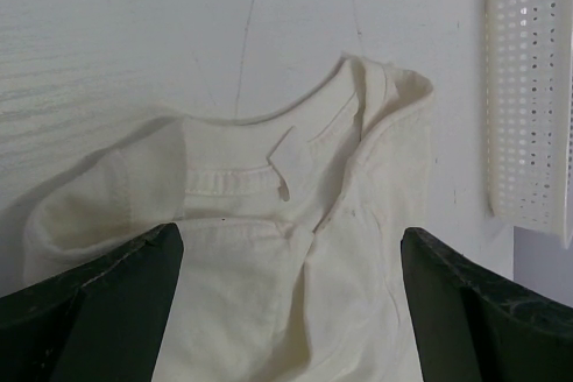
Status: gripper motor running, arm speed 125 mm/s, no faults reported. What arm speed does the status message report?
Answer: 125 mm/s
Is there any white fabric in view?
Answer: Yes, there is.
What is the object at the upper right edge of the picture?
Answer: It is a white plastic basket or bin with small holes in its side.
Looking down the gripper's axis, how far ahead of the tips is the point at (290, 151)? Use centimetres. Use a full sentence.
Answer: Only counting the approach direction, the point at (290, 151) is forward of the fingertip plane by 6.3 centimeters.
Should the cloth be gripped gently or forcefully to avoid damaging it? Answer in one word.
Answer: Gently
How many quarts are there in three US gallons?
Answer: 12 quarts
